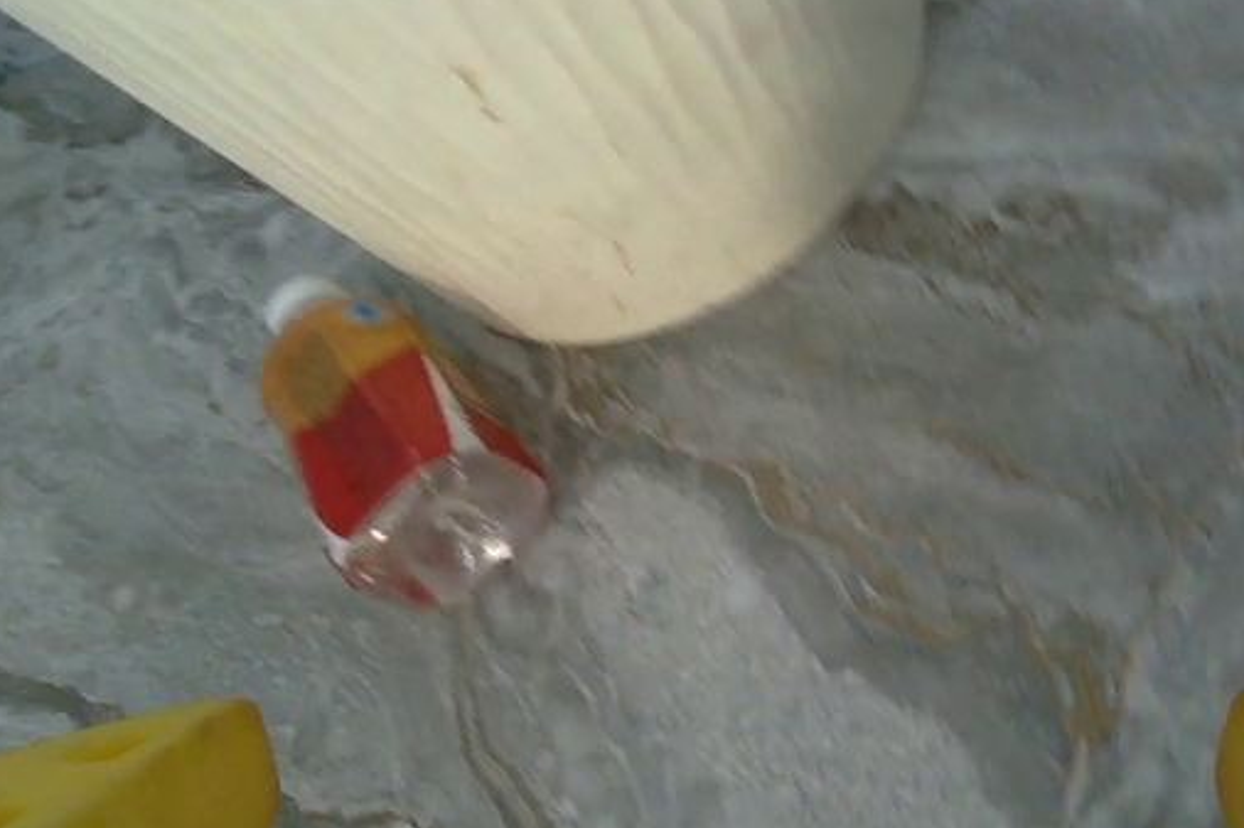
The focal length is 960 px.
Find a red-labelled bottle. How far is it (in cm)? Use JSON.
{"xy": [392, 441], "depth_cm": 26.8}
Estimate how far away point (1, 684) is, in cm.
37.7
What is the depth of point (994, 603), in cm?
24.3
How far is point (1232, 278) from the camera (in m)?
0.255
